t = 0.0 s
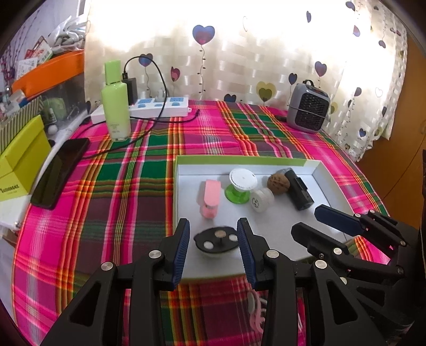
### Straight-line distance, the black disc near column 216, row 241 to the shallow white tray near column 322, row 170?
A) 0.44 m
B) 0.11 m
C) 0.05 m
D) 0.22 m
D)

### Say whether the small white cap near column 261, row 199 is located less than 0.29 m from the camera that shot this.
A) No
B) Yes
B)

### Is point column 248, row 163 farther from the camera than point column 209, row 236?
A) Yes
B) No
A)

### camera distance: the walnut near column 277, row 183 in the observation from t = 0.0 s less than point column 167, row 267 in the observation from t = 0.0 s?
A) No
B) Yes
A)

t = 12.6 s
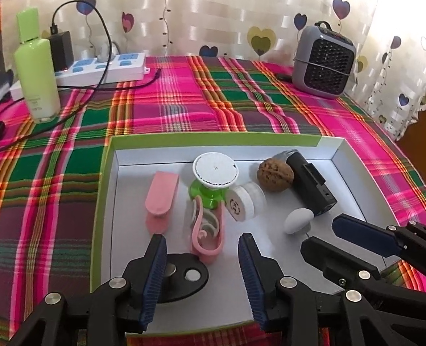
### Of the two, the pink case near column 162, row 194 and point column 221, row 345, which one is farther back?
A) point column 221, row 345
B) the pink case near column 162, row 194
B)

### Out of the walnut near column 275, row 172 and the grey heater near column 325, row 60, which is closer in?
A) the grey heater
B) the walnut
B)

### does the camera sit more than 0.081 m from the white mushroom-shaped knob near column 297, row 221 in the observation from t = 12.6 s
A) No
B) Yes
B)

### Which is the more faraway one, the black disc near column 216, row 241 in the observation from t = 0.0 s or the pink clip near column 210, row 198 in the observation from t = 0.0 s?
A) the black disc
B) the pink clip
B)

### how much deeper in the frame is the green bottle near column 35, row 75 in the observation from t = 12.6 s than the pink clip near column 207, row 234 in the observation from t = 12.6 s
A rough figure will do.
0.04 m.

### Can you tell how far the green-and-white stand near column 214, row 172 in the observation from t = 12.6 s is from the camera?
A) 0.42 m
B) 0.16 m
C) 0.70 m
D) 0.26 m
B)

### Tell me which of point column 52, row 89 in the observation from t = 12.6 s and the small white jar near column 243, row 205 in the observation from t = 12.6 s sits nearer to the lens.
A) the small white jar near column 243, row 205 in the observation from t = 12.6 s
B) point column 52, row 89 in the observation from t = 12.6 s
A)

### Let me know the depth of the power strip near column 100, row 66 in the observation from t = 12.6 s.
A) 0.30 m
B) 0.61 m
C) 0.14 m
A)

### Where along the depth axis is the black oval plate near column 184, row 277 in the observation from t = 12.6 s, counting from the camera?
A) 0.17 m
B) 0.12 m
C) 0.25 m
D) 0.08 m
B)

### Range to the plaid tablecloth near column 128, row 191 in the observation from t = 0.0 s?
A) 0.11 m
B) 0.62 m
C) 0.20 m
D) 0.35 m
C)

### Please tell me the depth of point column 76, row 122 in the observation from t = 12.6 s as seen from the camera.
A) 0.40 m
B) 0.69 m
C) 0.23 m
C)

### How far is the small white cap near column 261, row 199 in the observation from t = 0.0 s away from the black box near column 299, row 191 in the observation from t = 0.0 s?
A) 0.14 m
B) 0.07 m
B)

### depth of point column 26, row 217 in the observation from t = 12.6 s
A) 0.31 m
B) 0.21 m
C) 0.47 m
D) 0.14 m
D)

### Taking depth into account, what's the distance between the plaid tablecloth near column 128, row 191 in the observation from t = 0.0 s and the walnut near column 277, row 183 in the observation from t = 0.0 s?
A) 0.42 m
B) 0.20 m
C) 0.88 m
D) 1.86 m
B)

